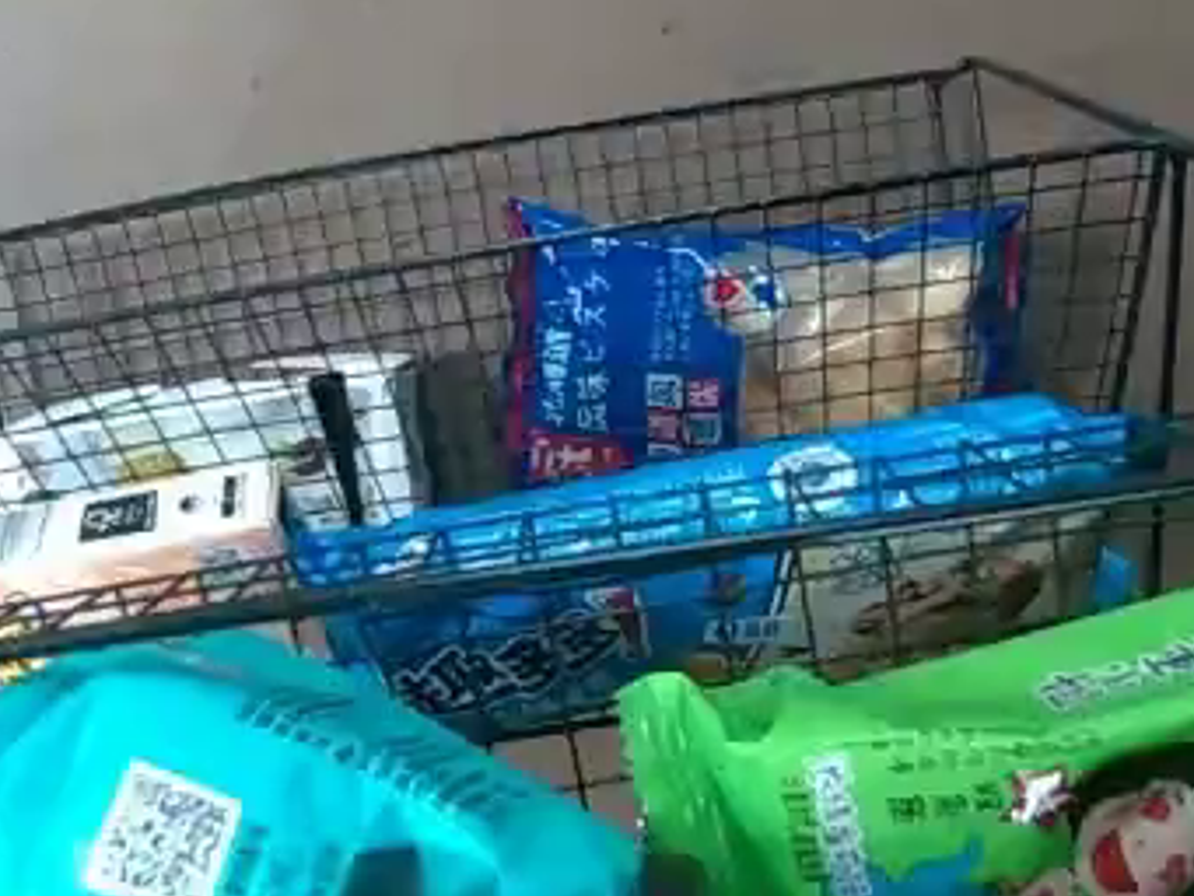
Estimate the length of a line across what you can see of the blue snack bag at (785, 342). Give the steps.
Real size: about 18.3 cm
Endpoints: (513, 341), (1014, 344)
Size in pixels = sqrt((1014 - 513)^2 + (344 - 341)^2) = 501 px
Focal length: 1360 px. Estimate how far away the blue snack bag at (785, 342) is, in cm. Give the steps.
Depth = focal length * real size / size in pixels = 1360 * 18.3 / 501 = 49.7 cm
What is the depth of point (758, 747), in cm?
16.6
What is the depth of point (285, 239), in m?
0.54
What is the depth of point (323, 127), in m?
0.54
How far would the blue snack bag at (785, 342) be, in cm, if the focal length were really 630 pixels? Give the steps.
Depth = focal length * real size / size in pixels = 630 * 18.3 / 501 = 23.0 cm
